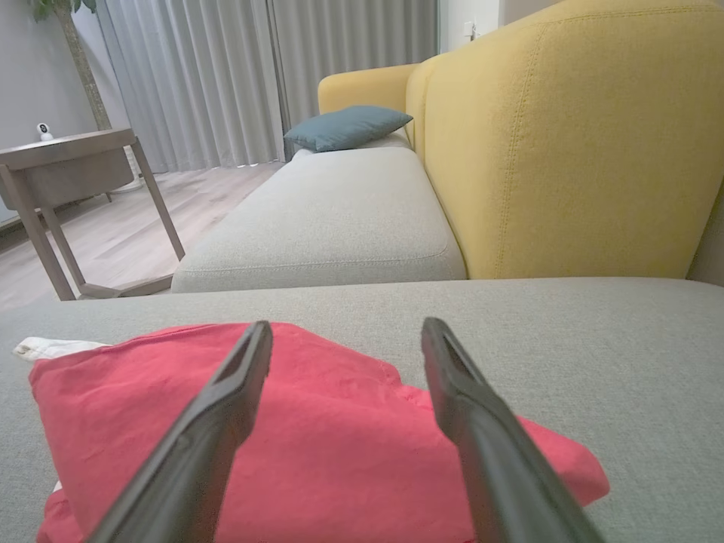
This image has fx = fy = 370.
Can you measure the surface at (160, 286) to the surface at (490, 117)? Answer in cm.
127.8 centimetres
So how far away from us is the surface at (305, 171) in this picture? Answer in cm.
127.2 centimetres
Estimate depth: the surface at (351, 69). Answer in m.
3.489 metres
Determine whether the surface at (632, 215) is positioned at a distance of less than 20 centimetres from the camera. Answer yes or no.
no
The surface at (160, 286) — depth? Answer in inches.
53.9 inches
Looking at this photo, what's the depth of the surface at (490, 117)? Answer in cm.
56.7 centimetres
